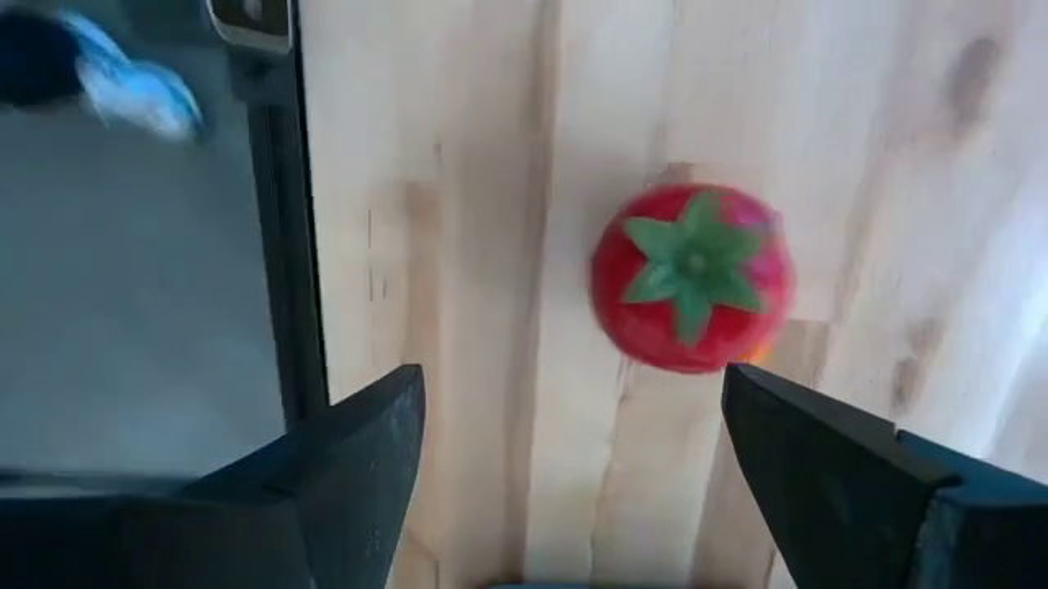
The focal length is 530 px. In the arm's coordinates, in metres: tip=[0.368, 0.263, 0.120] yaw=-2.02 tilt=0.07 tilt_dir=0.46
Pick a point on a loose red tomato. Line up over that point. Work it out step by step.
Loose red tomato: at (693, 280)
Where the gripper would land: (575, 252)
Offset right in the image ≈ 0.034 m
Offset up in the image ≈ 0.006 m (measured in the arm's xy plane; from this camera angle, the point appears below the landing spot)
Image right, in the arm's axes = (cos(yaw), sin(yaw)) = (cos(-2.02), sin(-2.02)) = (-0.434, -0.901)
Image up, in the arm's axes = (-sin(yaw), cos(yaw)) = (0.901, -0.434)
Move = offset right × image right + offset up × image up = 0.034 × (-0.434, -0.901) + 0.006 × (0.901, -0.434) = (-0.009, -0.033) m
Goal = tip + move = (0.368, 0.263) + (-0.009, -0.033) = (0.359, 0.230) m
Length of the move = √((-0.009)² + (-0.033)²) = 0.034 m
Already lined up (within 0.02 m)? 0.034 ≥ 0.02, so no
